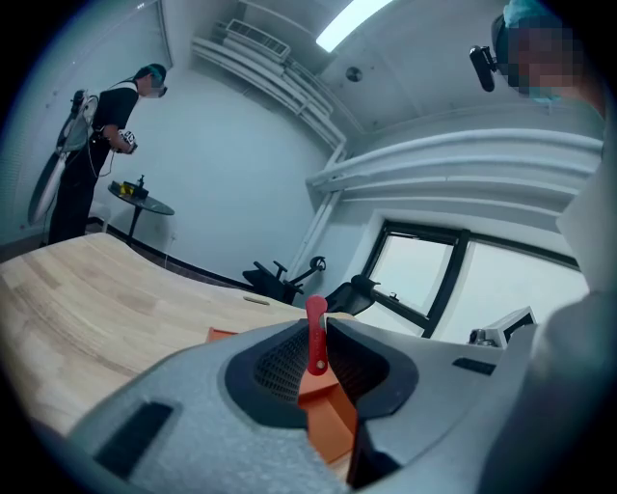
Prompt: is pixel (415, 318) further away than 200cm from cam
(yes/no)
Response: No

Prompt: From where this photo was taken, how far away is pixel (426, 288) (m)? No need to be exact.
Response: 1.13

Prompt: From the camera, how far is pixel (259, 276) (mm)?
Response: 1482

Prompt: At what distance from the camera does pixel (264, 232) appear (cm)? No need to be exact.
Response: 206

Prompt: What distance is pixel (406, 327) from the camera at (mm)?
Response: 1116

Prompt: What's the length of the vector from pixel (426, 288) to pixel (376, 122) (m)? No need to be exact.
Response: 2.45

